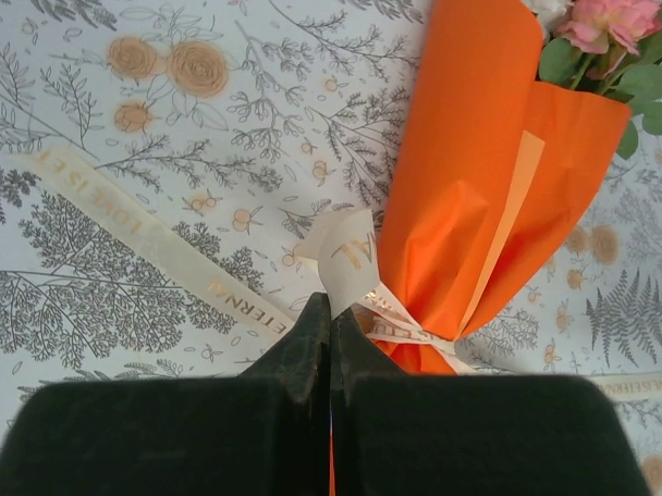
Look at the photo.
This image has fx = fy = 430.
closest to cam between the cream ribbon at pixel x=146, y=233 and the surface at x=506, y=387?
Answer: surface at x=506, y=387
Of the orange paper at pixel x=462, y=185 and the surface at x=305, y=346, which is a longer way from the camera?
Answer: orange paper at pixel x=462, y=185
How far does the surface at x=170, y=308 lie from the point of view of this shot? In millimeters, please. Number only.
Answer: 268
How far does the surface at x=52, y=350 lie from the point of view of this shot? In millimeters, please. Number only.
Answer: 242
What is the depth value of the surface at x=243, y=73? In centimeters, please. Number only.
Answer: 30.0
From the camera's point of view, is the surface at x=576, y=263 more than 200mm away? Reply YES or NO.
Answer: YES.
